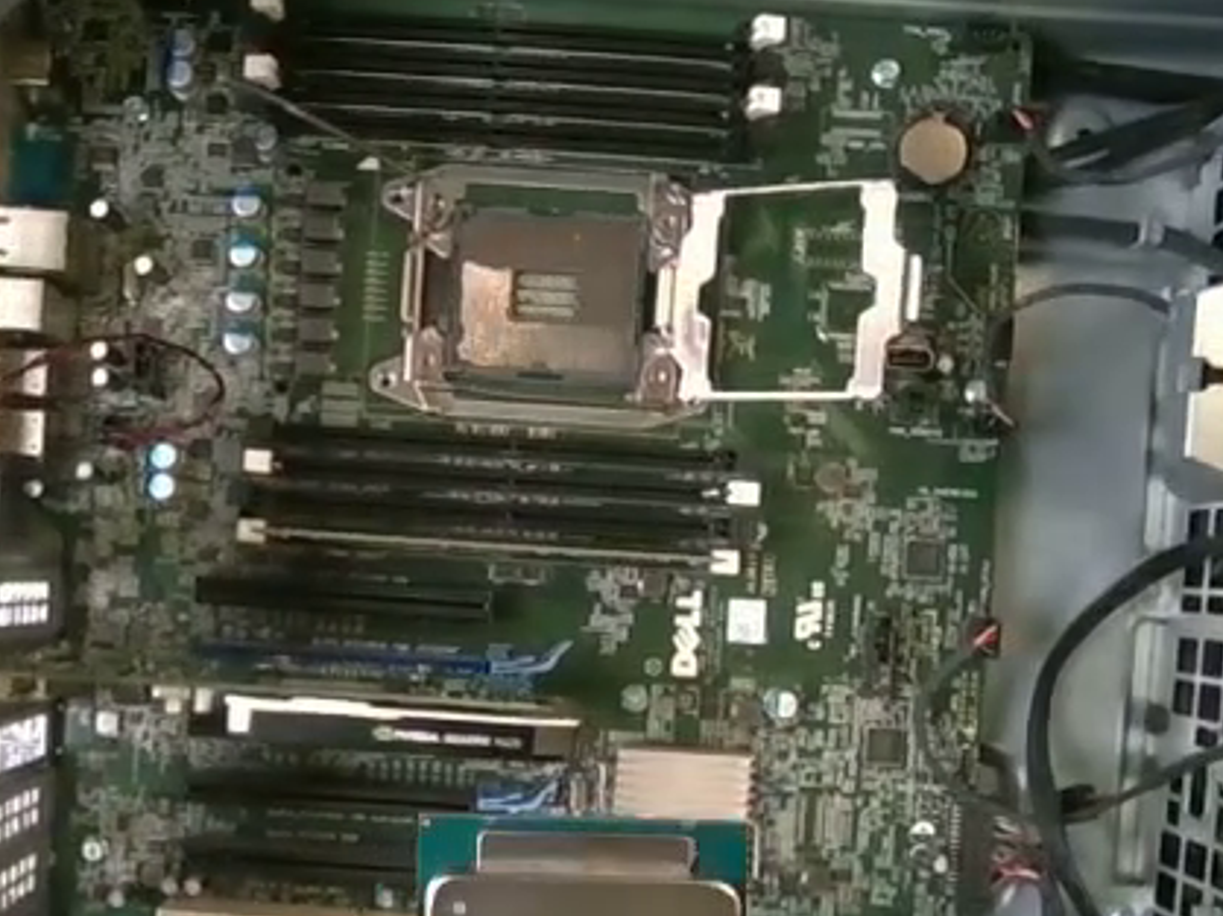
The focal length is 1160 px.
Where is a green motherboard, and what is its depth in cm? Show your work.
Position in the image: (551, 472)
Opposite edges: (56, 499), (989, 528)
Span in pixels = sqrt((989 - 56)^2 + (528 - 499)^2) = 933 px
True span: about 28.8 cm
Distance = focal length * true span / span in pixels = 1160 * 28.8 / 933 = 35.8 cm
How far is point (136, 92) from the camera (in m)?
0.351
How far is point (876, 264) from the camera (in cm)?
32.2
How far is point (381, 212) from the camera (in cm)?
35.2
